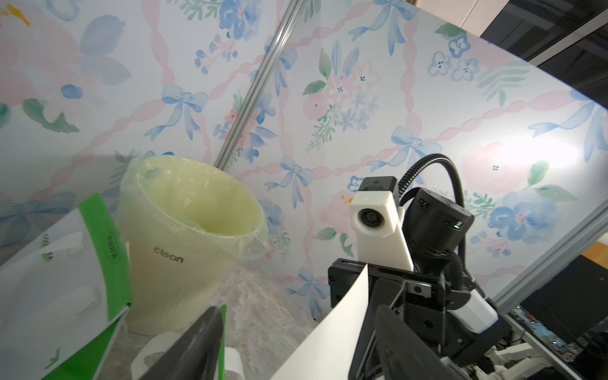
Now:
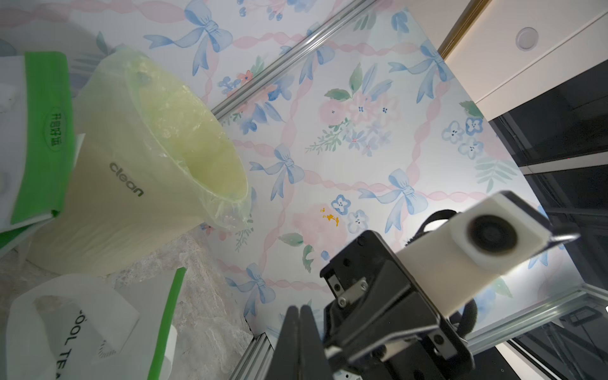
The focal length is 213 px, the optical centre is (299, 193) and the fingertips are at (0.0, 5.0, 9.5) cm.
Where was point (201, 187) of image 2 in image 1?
[219, 237]
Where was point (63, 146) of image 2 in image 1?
[119, 256]
